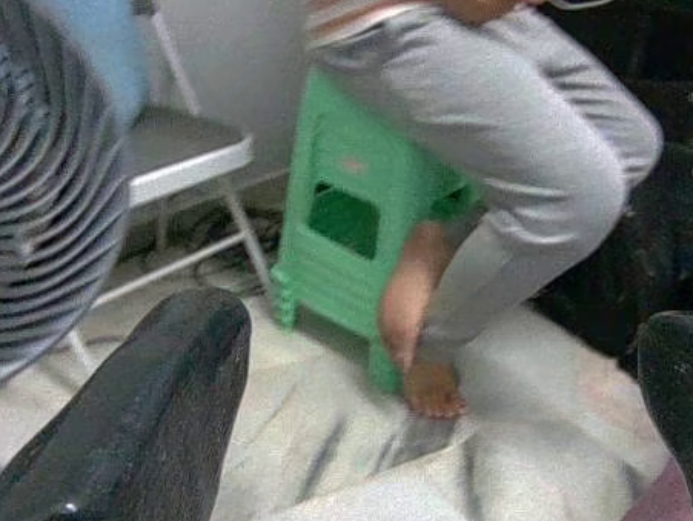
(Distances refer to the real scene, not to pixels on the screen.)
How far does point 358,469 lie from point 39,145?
0.740 m

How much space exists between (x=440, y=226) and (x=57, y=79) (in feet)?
2.126

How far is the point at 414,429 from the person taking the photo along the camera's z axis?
1.061 meters

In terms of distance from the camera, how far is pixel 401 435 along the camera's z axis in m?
1.051

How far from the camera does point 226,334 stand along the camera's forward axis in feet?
0.303

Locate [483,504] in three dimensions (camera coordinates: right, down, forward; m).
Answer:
(0.210, 0.377, 0.935)

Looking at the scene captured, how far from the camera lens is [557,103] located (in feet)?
2.517

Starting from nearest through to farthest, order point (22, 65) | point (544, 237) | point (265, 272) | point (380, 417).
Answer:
point (22, 65), point (544, 237), point (380, 417), point (265, 272)

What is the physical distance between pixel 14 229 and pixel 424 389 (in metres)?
0.766

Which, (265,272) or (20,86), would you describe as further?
(265,272)

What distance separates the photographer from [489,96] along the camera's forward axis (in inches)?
30.39

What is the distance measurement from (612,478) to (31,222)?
92.0 centimetres

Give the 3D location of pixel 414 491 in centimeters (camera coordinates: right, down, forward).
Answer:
(10.5, 36.0, 95.6)

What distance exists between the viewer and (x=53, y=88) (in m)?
0.410

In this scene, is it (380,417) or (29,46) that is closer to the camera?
(29,46)

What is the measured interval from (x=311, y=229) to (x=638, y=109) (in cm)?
58.3

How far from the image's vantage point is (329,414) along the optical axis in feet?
3.581

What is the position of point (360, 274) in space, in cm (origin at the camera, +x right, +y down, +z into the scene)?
(2.5, 2.5, 109.4)

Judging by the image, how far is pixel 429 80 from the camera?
2.641 ft

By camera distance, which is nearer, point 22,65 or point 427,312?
point 22,65

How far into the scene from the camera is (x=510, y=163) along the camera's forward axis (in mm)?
768

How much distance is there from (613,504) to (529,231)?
1.595 ft

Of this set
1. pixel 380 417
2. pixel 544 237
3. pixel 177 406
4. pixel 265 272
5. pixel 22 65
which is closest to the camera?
pixel 177 406
